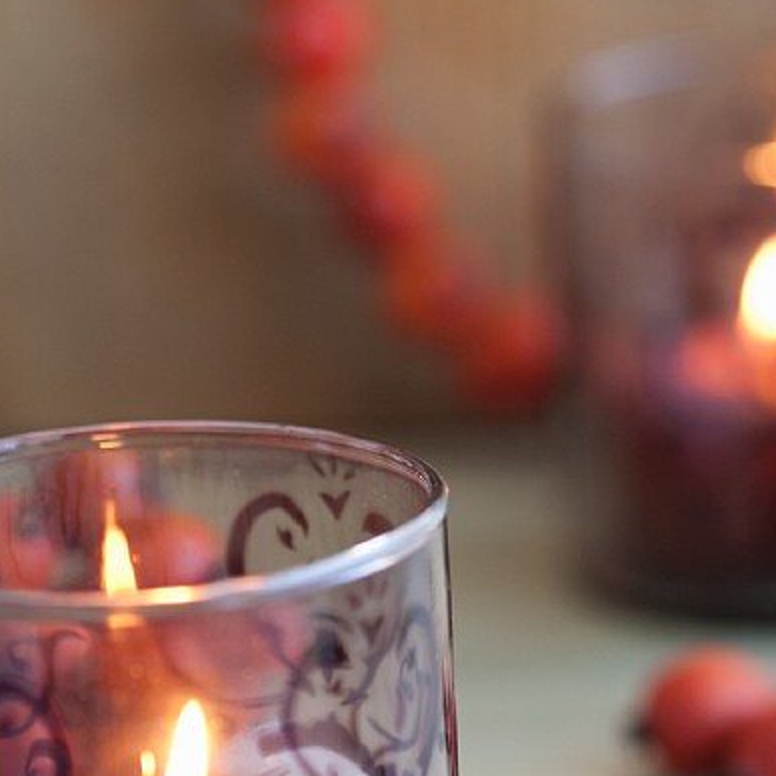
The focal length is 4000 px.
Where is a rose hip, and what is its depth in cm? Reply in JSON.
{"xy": [701, 707], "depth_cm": 59.6}
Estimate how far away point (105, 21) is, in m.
0.77
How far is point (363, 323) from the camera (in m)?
0.79
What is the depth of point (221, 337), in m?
0.79
